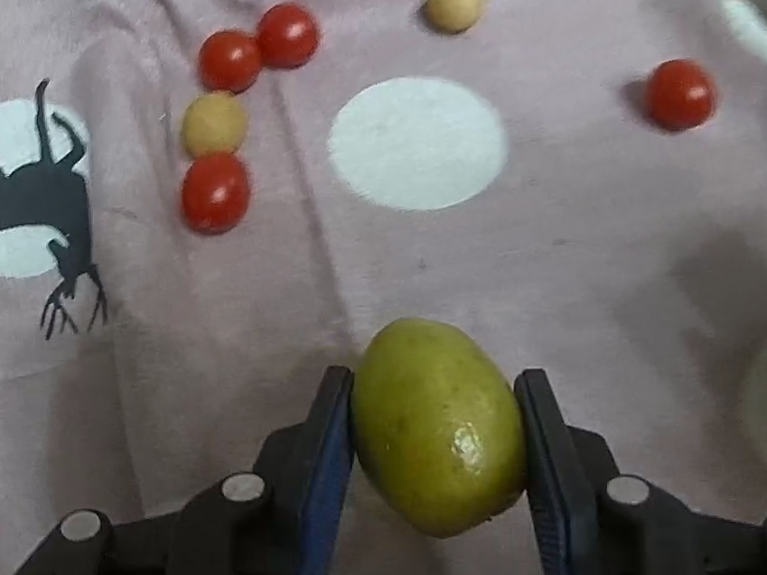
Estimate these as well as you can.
[request] In a mirror-image copy of this picture, where would the green fruit near (x=433, y=411) be relative to the red tomato near (x=217, y=182): right or left?
[reply] left
[request] To make the red tomato near (x=217, y=182) bump the green fruit near (x=433, y=411) by a sideways shove, should the shove go rightward or leftward, as the camera sees it?
[reply] rightward
